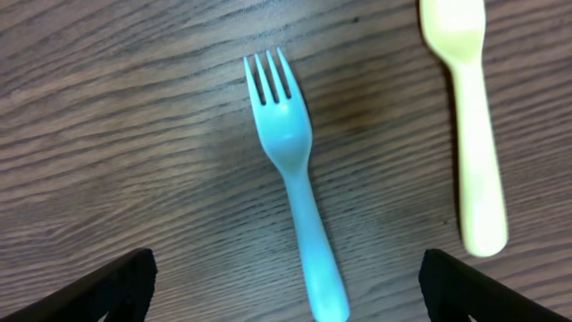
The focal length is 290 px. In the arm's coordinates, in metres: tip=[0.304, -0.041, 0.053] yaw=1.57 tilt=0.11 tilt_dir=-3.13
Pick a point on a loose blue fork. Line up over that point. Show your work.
Loose blue fork: pixel (295, 179)
Going straight down, the gripper lands at: (284, 189)
Offset right in the image: about 0.006 m
Offset up in the image: about 0.010 m
Image right, in the arm's axes = (cos(yaw), sin(yaw)) = (cos(1.57), sin(1.57)) = (0.001, 1.000)
Image up, in the arm's axes = (-sin(yaw), cos(yaw)) = (-1.000, 0.001)
Move = offset right * image right + offset up * image up = 0.006 * (0.001, 1.000) + 0.010 * (-1.000, 0.001) = (-0.010, 0.006) m
Goal = tip + move = (0.304, -0.041) + (-0.010, 0.006) = (0.294, -0.035) m
Distance to move = sqrt((-0.010)^2 + 0.006^2) = 0.012 m
Lined up to begin with (within 0.02 m)? 0.012 < 0.02, so yes
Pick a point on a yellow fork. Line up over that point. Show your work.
Yellow fork: pixel (474, 135)
Going straight down, the gripper lands at: (284, 189)
Offset right in the image: about 0.087 m
Offset up in the image: about 0.033 m
Image right, in the arm's axes = (cos(yaw), sin(yaw)) = (cos(1.57), sin(1.57)) = (0.001, 1.000)
Image up, in the arm's axes = (-sin(yaw), cos(yaw)) = (-1.000, 0.001)
Move = offset right * image right + offset up * image up = 0.087 * (0.001, 1.000) + 0.033 * (-1.000, 0.001) = (-0.033, 0.087) m
Goal = tip + move = (0.304, -0.041) + (-0.033, 0.087) = (0.271, 0.046) m
Distance to move = sqrt((-0.033)^2 + 0.087^2) = 0.093 m
Lined up to begin with (within 0.02 m)? 0.093 >= 0.02, so no
